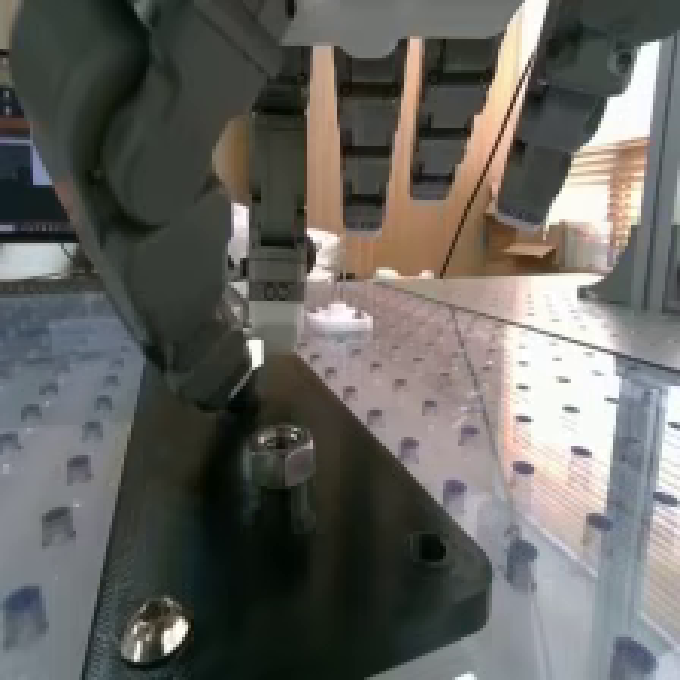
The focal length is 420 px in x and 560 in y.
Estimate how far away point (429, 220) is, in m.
3.099
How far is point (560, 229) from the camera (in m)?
2.842
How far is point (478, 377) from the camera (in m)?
0.198
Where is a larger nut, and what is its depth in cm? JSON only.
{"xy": [280, 456], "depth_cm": 8.0}
